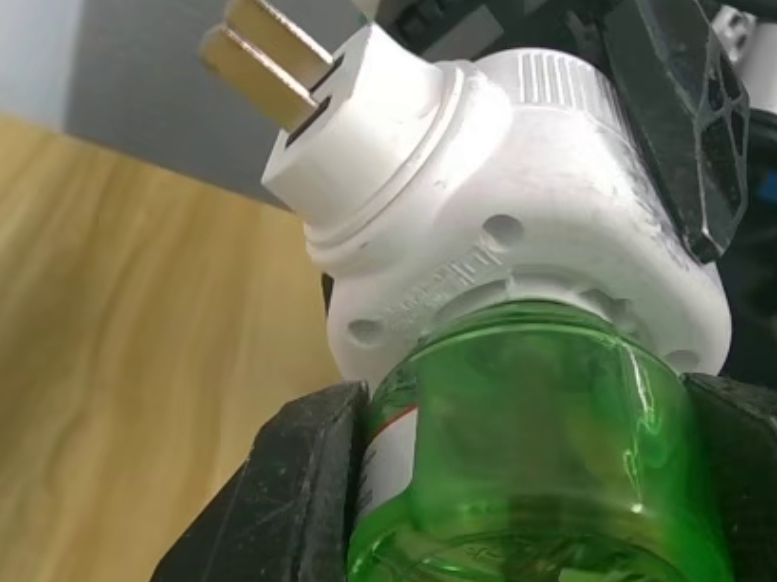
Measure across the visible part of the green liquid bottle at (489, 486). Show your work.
Actual size ≈ 3.6 cm
Edge pixels: (360, 486), (707, 486)
Apparent size = 707 − 360 = 347 px
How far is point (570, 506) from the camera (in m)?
0.069
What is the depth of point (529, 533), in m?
0.070
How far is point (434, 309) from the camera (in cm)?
10.4
